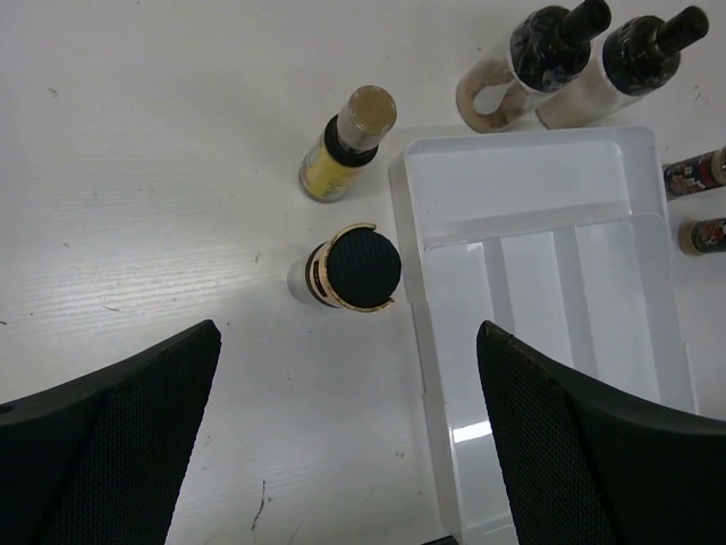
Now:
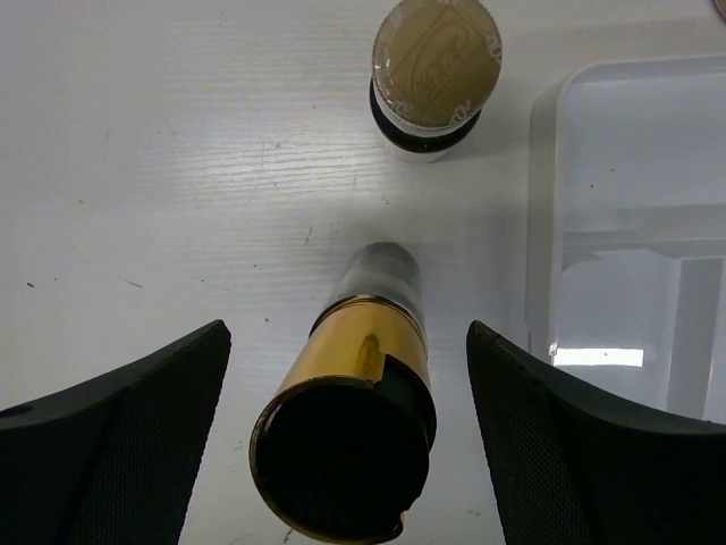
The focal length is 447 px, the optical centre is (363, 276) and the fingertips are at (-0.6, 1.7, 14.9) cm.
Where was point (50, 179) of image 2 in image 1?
[37, 229]
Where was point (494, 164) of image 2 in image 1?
[372, 201]
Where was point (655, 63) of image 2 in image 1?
[445, 141]
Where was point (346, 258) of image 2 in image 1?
[285, 270]
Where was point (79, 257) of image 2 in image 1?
[60, 291]
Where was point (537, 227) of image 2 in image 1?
[404, 233]
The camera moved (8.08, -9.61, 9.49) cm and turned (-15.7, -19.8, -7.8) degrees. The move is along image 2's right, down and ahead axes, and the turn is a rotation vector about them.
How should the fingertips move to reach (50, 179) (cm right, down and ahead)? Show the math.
In image 1: (37, 229)
Lens distortion: small
Without the rotation = (37, 229) rotated by (15.7, 19.8, 7.8) degrees = (234, 85)
Parallax in x = 234 - 50 = 184 px
Pixels from centre = 234 - 363 = -129 px
Depth = (focal length · move right - pixels from centre · move ahead) / parallax = (447 · 8.08 - (-129) · 9.49) / 184 = (3611.76 - (-1224.21)) / 184 = 4835.97 / 184 = 26.3 cm
Right of the camera ≈ -18.7 cm
Down from the camera ≈ -5.8 cm
From the fingertips = (right, down, depth) - fingertips = (-18.7, -5.8, 26.3) - (-0.6, 1.7, 14.9) = (-18.1, -7.5, 11.4) cm
Between the fingers? no
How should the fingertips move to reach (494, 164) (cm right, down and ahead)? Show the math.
In image 1: (372, 201)
Lens distortion: small
Without the rotation = (372, 201) rotated by (15.7, 19.8, 7.8) degrees = (565, 67)
Parallax in y = 67 - 164 = -97 px
Pixels from centre = 67 - 276 = -209 px
Depth = (focal length · move down - pixels from centre · move ahead) / parallax = (447 · (-9.61) - (-209) · 9.49) / (-97) = (-4295.67 - (-1983.41)) / (-97) = -2312.26 / (-97) = 23.8 cm
Right of the camera = (x - centre x) · depth / focal length = (494 - 363) · 23.8 / 447 = 7.0 cm
Down from the camera = (y - centre y) · depth / focal length = (164 - 276) · 23.8 / 447 = -6.0 cm
From the fingertips = (right, down, depth) - fingertips = (7.0, -6.0, 23.8) - (-0.6, 1.7, 14.9) = (7.6, -7.7, 8.9) cm
Between the fingers? no
